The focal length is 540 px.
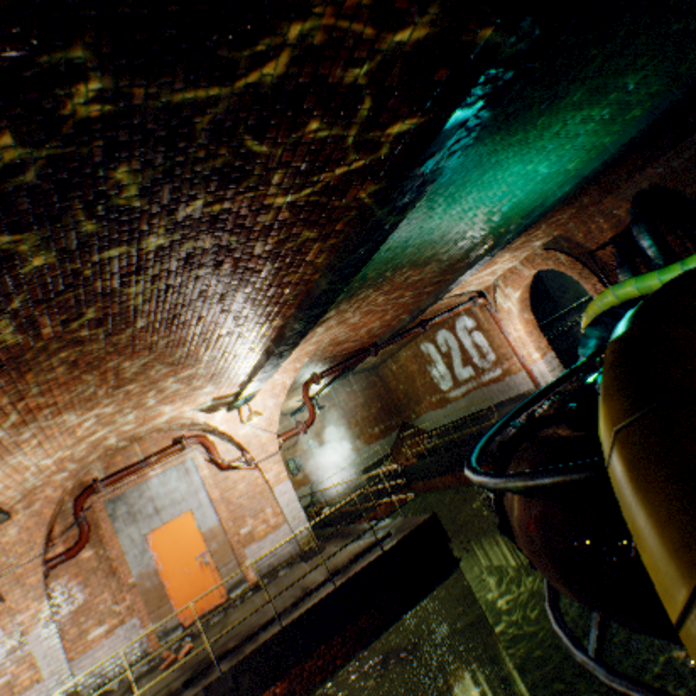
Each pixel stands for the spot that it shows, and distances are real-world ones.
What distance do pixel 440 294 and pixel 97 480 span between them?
8807 millimetres

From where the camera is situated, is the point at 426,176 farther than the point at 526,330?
No

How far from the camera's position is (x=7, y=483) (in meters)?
9.31

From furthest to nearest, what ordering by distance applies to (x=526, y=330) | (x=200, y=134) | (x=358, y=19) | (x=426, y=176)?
(x=526, y=330) → (x=426, y=176) → (x=200, y=134) → (x=358, y=19)

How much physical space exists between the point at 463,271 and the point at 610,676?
972 cm

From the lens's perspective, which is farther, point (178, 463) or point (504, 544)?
point (504, 544)

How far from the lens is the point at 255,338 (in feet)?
28.1

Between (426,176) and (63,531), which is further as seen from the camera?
(63,531)

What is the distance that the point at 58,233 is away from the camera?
379 centimetres

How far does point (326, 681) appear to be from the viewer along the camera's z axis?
11329 millimetres

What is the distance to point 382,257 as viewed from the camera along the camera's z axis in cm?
857

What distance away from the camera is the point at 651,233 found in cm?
1182

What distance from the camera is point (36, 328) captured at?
16.3 ft

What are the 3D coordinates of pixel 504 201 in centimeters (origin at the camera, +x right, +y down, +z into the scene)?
(272, -255, 896)

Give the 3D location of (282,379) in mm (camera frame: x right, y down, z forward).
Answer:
(-1582, 692, 13829)

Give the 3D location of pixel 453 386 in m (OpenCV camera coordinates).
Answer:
(4.41, 1.45, 22.52)

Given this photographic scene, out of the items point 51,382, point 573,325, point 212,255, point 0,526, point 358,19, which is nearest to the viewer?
point 358,19

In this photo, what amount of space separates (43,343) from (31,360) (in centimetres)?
32

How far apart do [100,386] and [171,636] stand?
7318mm

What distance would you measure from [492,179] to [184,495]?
1009cm

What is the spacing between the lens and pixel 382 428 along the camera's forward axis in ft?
87.8

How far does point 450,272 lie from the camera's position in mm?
11983

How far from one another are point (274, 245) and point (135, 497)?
31.4 feet
